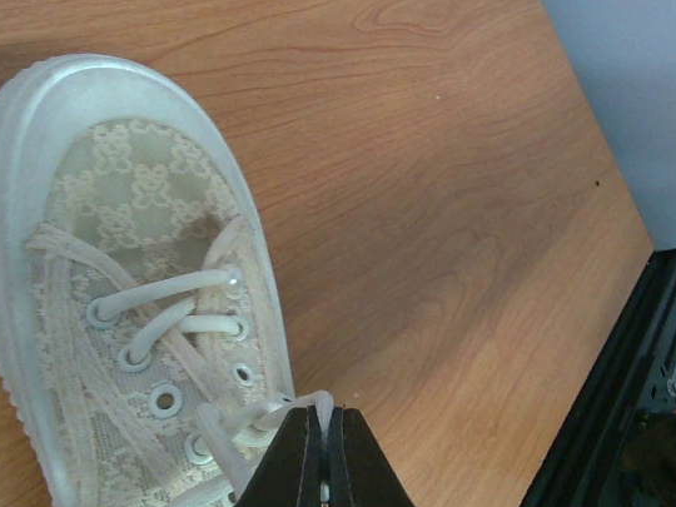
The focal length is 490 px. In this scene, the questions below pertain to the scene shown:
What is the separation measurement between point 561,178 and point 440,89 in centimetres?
17.1

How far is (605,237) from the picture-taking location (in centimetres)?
49.4

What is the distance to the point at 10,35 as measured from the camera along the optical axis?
7.28 inches

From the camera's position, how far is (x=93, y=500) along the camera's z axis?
12.7 cm

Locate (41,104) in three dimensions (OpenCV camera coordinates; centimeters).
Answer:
(-8.7, -4.4, 14.0)

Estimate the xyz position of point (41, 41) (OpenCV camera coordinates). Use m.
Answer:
(-0.119, -0.085, 0.192)

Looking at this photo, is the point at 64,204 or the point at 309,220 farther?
the point at 309,220

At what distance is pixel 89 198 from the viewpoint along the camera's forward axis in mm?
146

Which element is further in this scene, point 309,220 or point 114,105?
point 309,220

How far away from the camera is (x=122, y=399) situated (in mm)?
131

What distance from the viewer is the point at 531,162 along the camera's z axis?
431 millimetres

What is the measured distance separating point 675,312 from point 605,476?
0.891ft

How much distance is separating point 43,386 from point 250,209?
0.288 ft

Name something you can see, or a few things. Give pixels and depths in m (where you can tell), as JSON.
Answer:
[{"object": "sneaker", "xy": [114, 247], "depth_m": 0.148}, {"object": "white lace", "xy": [302, 404]}]

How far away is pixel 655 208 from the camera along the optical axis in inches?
24.18

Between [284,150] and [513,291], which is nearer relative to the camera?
[284,150]

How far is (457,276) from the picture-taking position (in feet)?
1.067

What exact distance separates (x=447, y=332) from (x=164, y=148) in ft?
0.687
